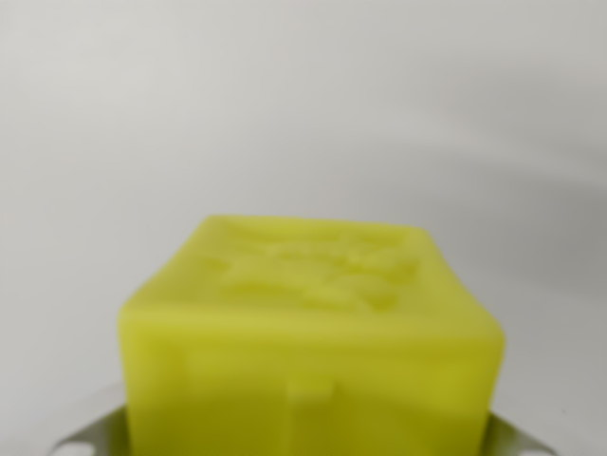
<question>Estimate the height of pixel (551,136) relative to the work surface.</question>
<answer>Approx. 0.0 centimetres.</answer>
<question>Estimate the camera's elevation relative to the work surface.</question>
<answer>Approx. 35.9 centimetres.</answer>
